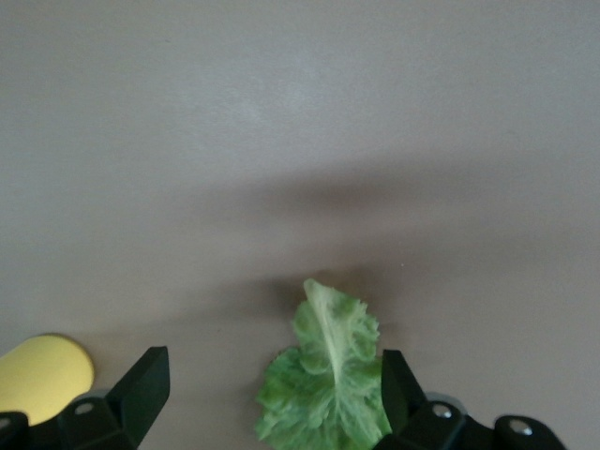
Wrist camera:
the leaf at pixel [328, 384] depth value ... 10.7 inches.
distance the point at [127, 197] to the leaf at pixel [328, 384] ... 8.0 inches.
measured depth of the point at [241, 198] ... 10.1 inches.
